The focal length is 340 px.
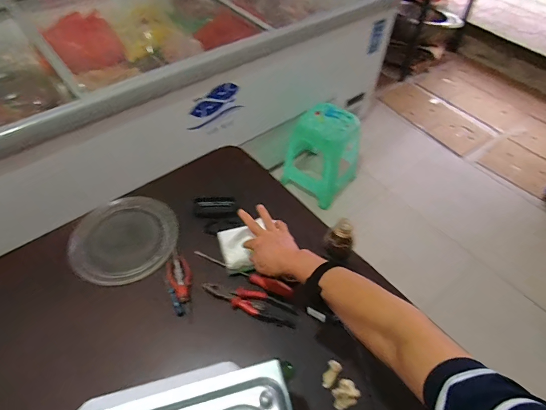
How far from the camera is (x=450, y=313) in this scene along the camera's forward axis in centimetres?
182.6

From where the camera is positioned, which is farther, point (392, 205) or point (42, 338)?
point (392, 205)

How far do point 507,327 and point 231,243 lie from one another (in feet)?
5.498

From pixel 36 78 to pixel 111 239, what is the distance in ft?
3.913

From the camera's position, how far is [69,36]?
4.965 feet

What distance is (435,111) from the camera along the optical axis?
7.929ft

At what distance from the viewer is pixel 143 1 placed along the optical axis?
5.922ft

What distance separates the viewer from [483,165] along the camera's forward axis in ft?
6.966

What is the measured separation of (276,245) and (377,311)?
0.237m

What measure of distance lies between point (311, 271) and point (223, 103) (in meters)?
1.065

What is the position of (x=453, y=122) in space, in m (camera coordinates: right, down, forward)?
(1.248, -0.568, 2.331)

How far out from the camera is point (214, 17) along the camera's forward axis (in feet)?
6.306

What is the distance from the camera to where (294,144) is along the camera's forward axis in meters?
1.674

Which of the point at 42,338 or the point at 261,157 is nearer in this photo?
the point at 42,338

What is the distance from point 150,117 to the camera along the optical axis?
4.722 feet

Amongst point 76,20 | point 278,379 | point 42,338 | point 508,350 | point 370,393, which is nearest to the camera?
point 278,379

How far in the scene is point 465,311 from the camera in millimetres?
1768

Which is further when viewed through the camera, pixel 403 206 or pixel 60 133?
pixel 403 206

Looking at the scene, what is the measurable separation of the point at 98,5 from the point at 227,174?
4.397 feet

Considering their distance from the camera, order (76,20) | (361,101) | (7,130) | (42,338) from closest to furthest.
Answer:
(42,338)
(7,130)
(76,20)
(361,101)

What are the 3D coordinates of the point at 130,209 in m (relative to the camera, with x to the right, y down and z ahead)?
(-0.364, 0.011, 0.873)

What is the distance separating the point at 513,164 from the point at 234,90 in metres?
1.880

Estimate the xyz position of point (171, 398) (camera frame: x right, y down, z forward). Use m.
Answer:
(-0.125, 0.239, 0.416)
